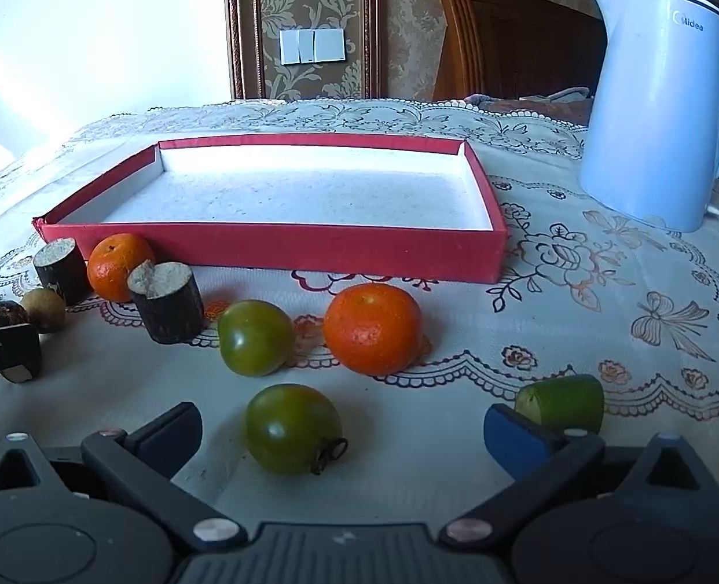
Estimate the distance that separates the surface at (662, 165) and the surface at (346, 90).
0.913 m
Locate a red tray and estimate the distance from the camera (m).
(298, 245), 0.240 m
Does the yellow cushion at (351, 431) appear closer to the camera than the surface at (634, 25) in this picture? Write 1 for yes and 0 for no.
I can't see the yellow cushion here.
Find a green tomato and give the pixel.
(256, 338)
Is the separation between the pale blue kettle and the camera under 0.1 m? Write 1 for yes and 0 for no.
0
